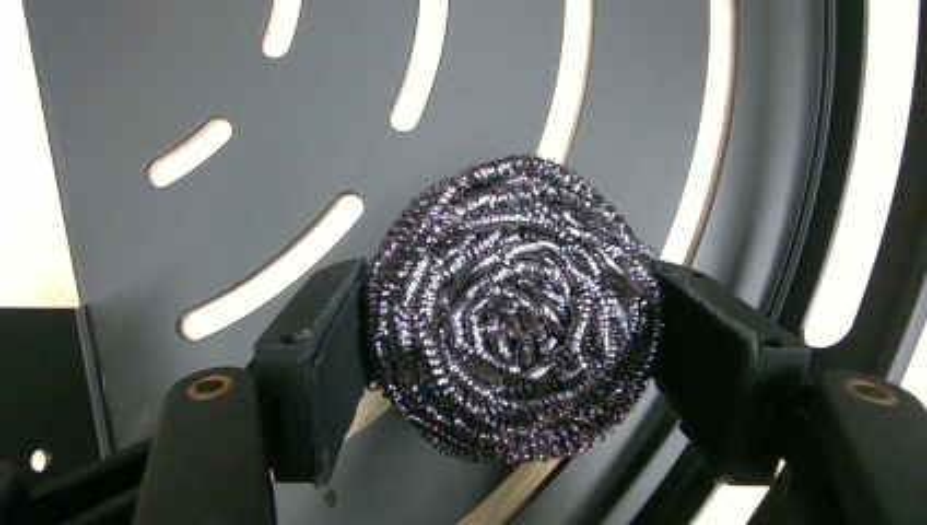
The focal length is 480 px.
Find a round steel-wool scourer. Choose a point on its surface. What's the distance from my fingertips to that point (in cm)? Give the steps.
Where the fingertips would meet: at (504, 294), depth ≈ 11.4 cm
Round steel-wool scourer: at (512, 296), depth ≈ 6.9 cm
Ahead = object depth - fingertip depth = 6.9 - 11.4 = -4.5 cm
Right of the fingertips ≈ -0.2 cm
Down from the fingertips ≈ -0.3 cm
Straight-line distance = sqrt(ahead^2 + right^2 + down^2) = sqrt((-4.5)^2 + (-0.2)^2 + (-0.3)^2) = 4.5 cm
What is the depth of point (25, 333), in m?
0.10
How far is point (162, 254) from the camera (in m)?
0.12
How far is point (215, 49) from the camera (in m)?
0.13
